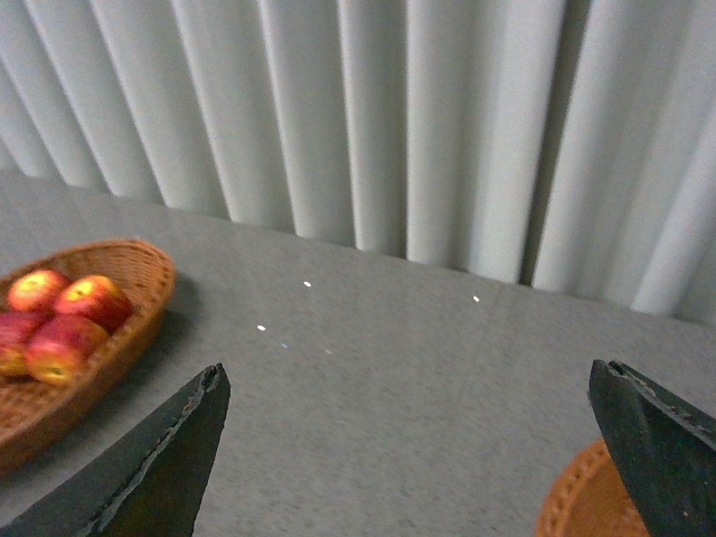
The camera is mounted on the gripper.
To center the brown wicker basket at (34,416) on the gripper's axis, what sideways and vertical motion is required? Answer: Left 11.2 inches, down 8.8 inches
how far do the fingers have to go forward to get to the brown wicker basket at (34,416) Answer: 7.4 inches
